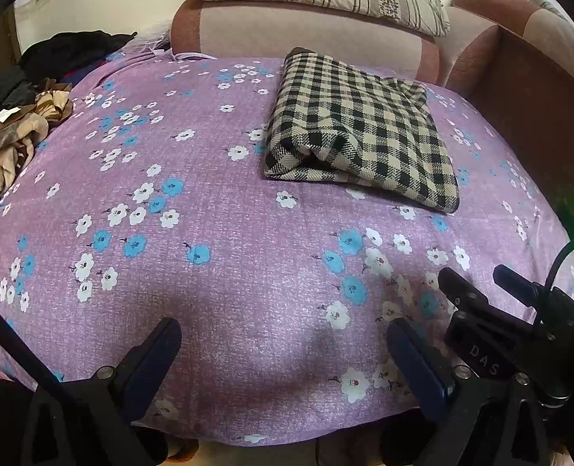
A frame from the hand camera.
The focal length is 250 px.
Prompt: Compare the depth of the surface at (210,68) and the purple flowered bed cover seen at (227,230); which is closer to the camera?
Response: The purple flowered bed cover seen at (227,230)

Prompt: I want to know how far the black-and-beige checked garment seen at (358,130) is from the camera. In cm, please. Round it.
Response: 23 centimetres

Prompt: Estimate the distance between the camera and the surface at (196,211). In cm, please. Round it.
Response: 20 centimetres

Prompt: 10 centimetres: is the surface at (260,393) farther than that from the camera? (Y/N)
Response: Y

